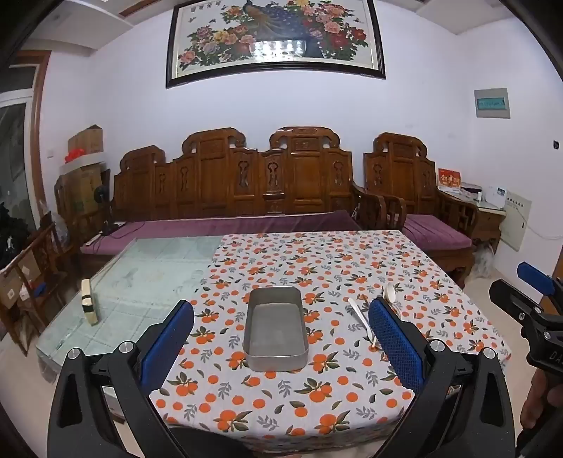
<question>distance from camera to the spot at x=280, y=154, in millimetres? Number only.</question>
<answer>1512</answer>
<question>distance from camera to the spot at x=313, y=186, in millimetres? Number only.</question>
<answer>1545</answer>
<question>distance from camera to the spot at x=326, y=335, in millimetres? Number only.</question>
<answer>443</answer>
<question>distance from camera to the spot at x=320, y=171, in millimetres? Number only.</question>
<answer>1526</answer>
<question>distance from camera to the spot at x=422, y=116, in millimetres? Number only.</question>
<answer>1346</answer>
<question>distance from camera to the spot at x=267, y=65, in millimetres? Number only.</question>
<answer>1260</answer>
